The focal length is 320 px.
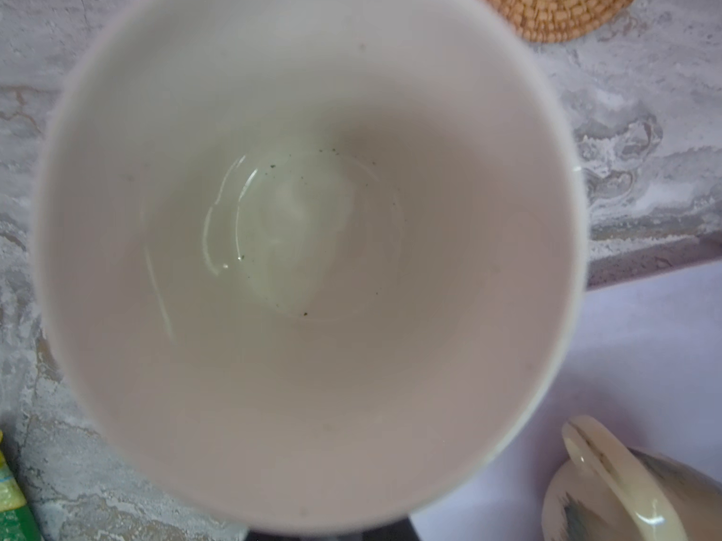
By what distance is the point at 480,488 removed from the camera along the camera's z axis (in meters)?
0.23

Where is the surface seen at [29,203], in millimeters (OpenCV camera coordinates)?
(-217, -41, 188)

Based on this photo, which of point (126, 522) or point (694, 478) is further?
point (126, 522)

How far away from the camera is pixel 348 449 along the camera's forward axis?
78 mm

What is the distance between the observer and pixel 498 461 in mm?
227

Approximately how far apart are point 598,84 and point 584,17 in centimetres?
3.5

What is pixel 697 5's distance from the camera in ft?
0.64

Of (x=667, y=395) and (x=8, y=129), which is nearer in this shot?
(x=8, y=129)

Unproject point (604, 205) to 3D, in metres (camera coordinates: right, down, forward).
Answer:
(0.149, -0.038, 0.209)

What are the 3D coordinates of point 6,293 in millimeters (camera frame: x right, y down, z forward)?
(-241, 15, 195)

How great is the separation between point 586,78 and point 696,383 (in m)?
0.20

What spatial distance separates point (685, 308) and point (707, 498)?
0.10 metres

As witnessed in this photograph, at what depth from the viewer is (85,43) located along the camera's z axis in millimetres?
177

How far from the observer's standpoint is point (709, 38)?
0.20m

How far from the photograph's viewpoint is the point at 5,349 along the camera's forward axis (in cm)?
20.0

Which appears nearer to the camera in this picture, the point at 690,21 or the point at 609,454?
the point at 609,454

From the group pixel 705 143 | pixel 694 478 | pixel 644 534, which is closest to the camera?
pixel 644 534

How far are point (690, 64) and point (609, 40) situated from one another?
49 millimetres

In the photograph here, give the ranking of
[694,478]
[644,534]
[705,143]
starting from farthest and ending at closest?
[705,143], [694,478], [644,534]

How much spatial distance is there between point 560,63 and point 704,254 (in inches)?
5.64

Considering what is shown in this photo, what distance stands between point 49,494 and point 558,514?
343 mm

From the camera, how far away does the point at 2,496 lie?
0.20 metres

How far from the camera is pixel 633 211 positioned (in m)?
0.21
